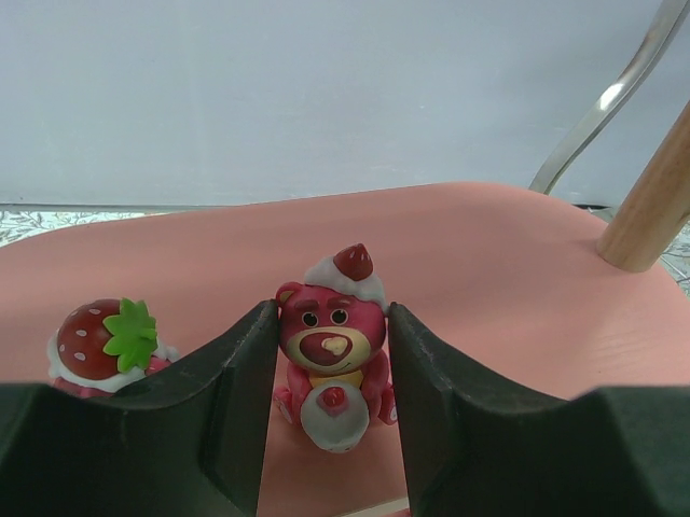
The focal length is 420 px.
How wide is the strawberry-hatted pink toy @ [339, 388], so I know how far to open the claw? Answer in inches. Answer in JSON.
Answer: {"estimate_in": 1.2}
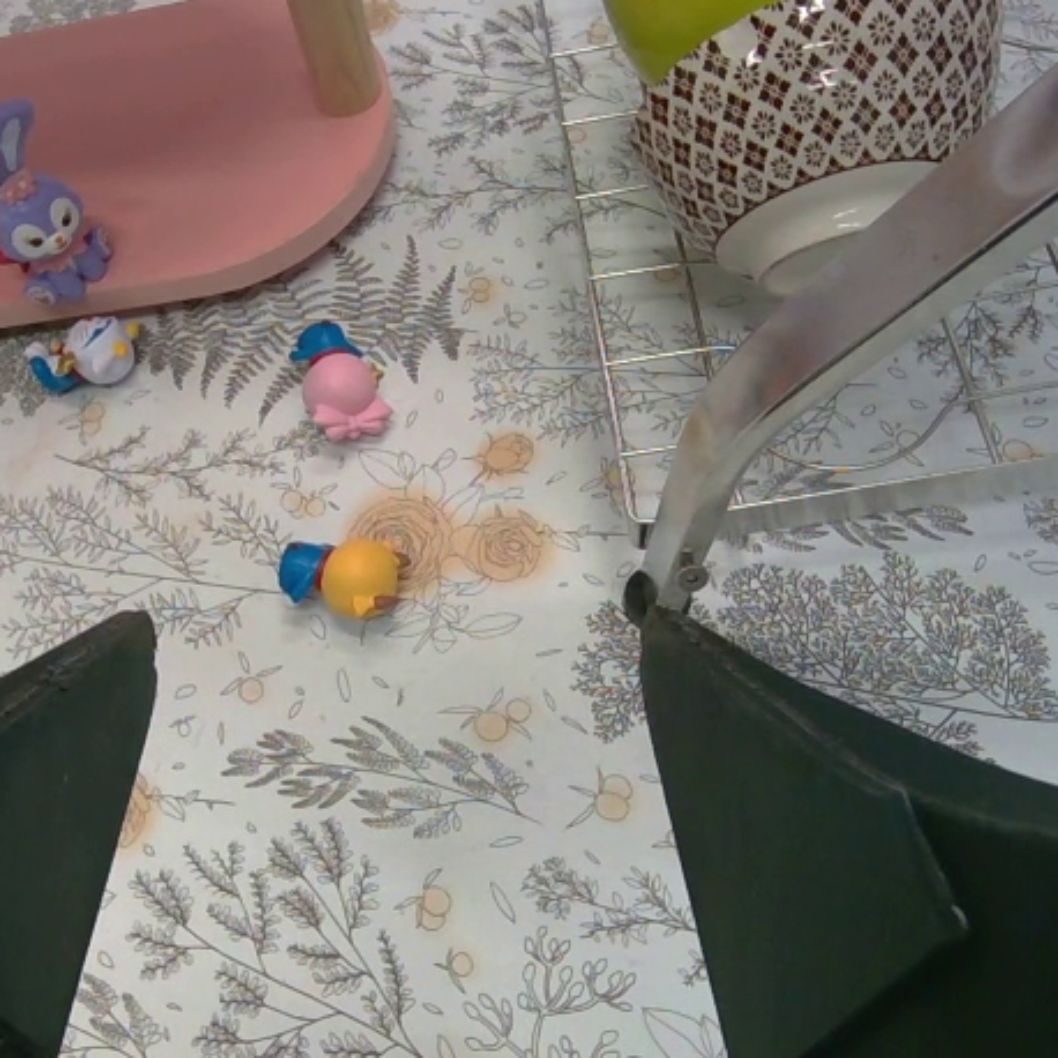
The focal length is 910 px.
How wide is the yellow-hatted toy @ [354, 574], so I know how far to open the claw? Answer in inches. Answer in JSON.
Answer: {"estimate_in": 1.0}
